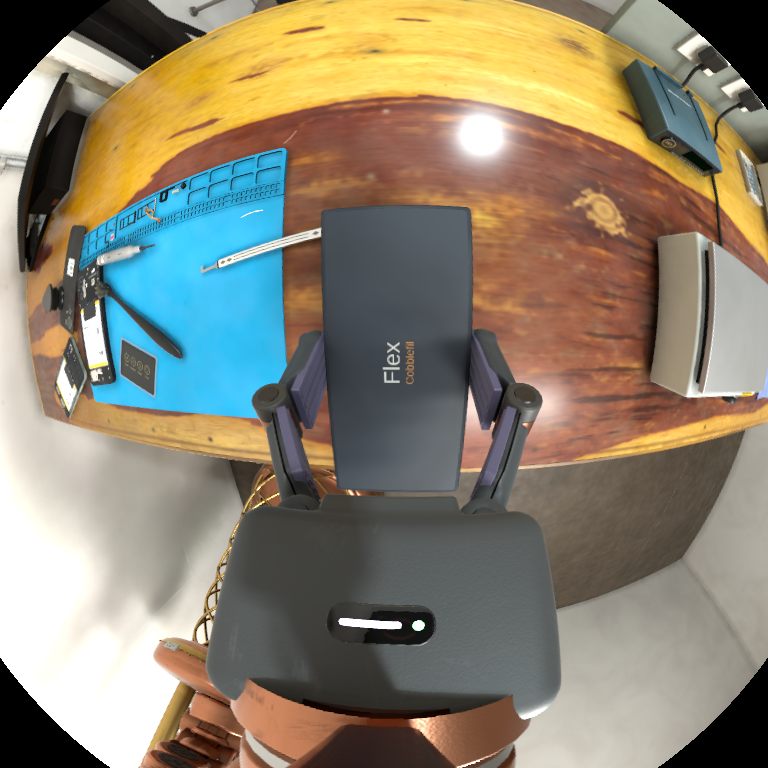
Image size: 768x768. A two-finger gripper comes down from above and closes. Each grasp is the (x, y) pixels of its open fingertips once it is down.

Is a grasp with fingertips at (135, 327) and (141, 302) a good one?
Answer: Yes

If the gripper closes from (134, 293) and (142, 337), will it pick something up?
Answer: No

